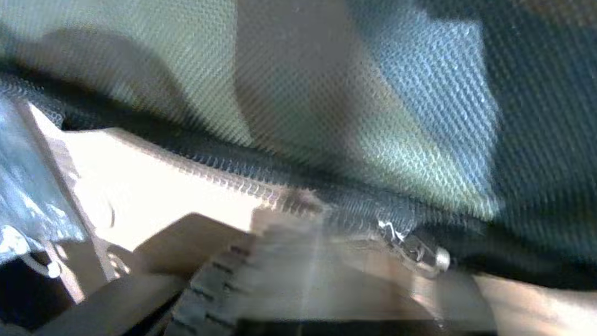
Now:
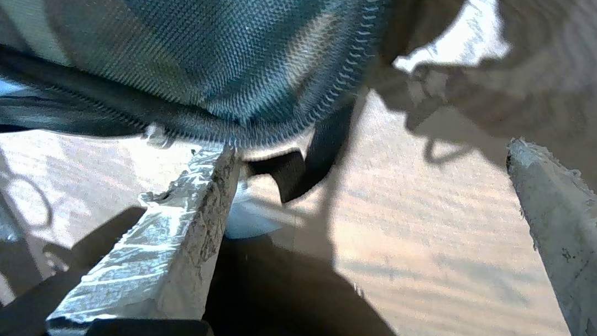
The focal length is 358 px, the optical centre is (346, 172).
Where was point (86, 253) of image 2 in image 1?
[146, 255]
